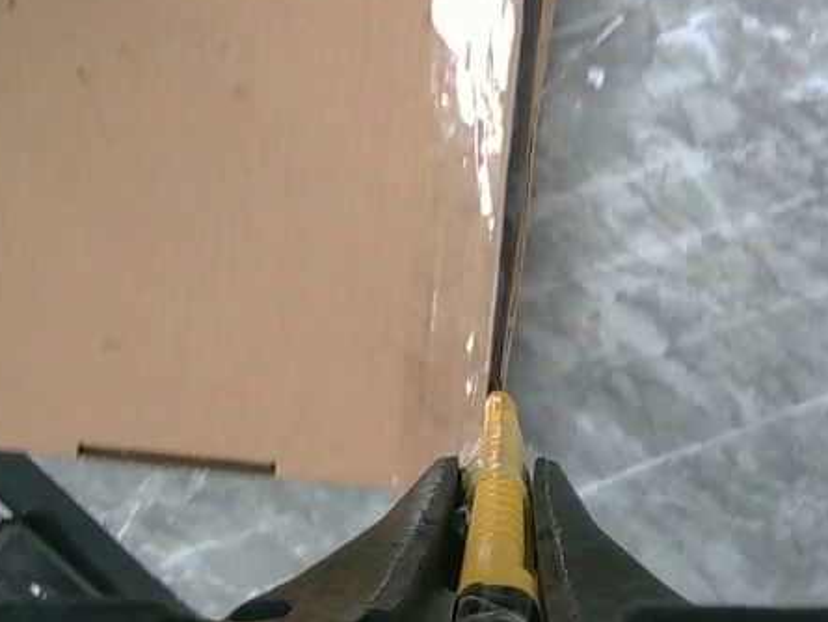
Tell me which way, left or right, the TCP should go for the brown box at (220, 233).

left

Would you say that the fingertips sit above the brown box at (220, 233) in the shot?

no

